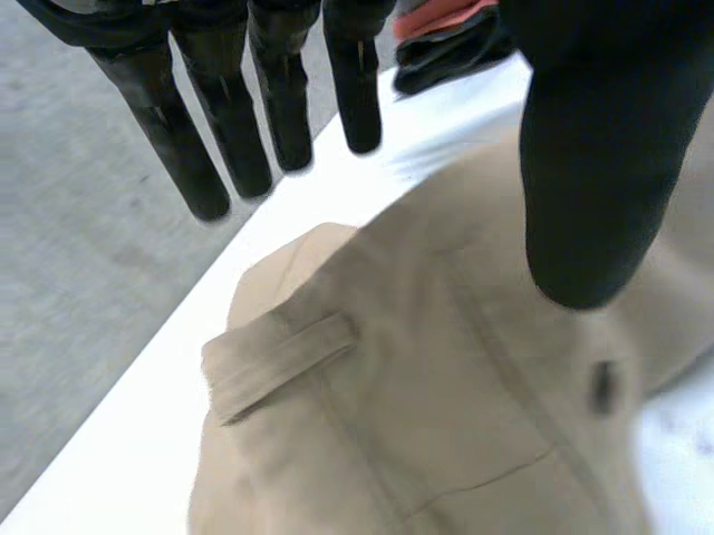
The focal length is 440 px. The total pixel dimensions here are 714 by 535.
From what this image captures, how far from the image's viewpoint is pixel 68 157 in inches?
23.98

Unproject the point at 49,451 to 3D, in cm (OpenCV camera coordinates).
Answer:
(-41.4, 24.3, 58.3)

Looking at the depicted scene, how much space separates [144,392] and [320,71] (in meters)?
0.708

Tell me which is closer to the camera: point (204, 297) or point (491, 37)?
point (491, 37)

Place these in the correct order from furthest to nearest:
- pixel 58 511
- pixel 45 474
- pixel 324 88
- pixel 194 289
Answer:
pixel 324 88
pixel 194 289
pixel 45 474
pixel 58 511

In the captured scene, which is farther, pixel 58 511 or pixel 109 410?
pixel 109 410

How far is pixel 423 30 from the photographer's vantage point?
635 millimetres

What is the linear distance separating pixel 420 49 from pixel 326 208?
0.266 m

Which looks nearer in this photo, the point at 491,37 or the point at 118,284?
the point at 491,37

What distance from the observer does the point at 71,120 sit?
612 millimetres

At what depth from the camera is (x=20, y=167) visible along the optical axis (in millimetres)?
572

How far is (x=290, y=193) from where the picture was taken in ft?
2.424

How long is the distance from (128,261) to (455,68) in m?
0.552

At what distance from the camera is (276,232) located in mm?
645

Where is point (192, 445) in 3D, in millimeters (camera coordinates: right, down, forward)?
(-148, 156, 390)

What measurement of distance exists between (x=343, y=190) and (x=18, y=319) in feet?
1.500

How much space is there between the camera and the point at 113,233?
64.4 centimetres

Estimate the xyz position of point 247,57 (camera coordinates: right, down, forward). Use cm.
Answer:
(-20.3, -39.2, 79.7)

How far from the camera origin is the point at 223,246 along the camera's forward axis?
75.9 cm

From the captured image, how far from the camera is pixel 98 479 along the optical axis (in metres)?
0.457

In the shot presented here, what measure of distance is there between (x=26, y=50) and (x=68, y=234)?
0.248 meters

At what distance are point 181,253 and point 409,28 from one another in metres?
0.499

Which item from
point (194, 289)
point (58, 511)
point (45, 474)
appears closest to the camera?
point (58, 511)
